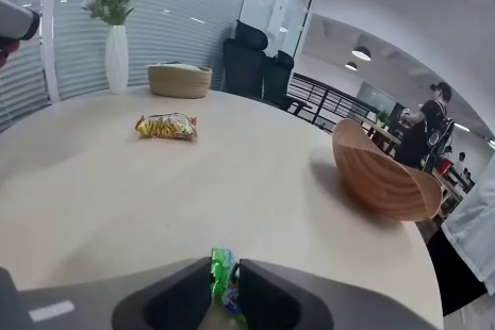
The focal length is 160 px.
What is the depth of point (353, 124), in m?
0.28
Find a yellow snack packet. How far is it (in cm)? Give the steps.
Position in the image: (167, 128)
Edges: (136, 123), (196, 128)
Apparent span = sqrt((196 - 136)**2 + (128 - 123)**2) = 60 px
Physical span ~ 9.4 cm
Depth = focal length * physical span / apparent span = 160 * 9.4 / 60 = 25.1 cm
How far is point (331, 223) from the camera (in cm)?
17.7
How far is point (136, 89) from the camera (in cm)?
48.8
